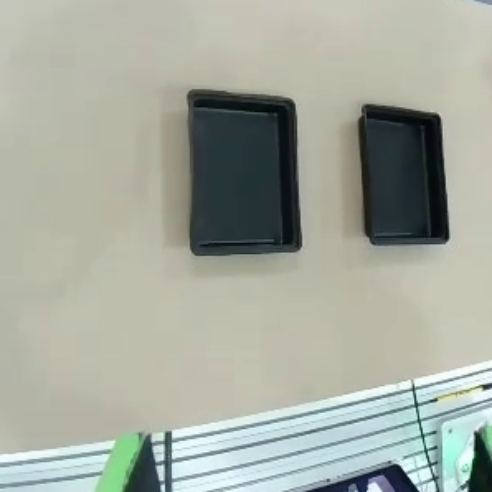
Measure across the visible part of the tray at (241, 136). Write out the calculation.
Physical size ≈ 12.7 cm
Edges: (192, 173), (296, 172)
Size in pixels = √((296 - 192)² + (173 - 172)²) = 104 px
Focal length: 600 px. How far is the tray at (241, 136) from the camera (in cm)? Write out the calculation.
Depth = focal length · physical size / size in pixels = 600 · 12.7 / 104 = 73.3 cm
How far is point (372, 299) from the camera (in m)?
0.804
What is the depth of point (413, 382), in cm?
100.2
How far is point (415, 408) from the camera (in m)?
1.005
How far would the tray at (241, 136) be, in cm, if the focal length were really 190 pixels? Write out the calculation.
Depth = focal length · physical size / size in pixels = 190 · 12.7 / 104 = 23.2 cm
